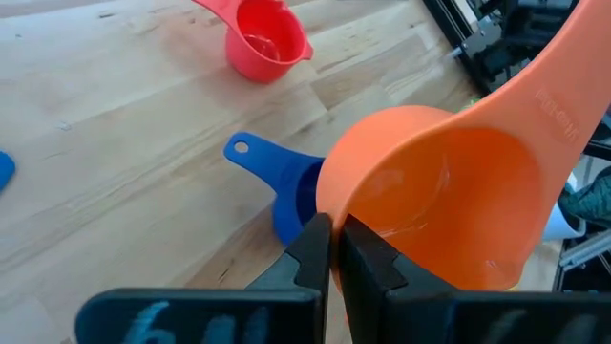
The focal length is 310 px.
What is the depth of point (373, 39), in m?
0.45
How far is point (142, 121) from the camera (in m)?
0.25
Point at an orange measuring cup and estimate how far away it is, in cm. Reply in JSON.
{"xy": [446, 180], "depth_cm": 14.0}
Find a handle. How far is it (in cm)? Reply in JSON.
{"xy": [274, 162], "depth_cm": 24.3}
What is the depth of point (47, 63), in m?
0.23
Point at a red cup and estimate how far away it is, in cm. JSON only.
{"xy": [268, 46], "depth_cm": 33.6}
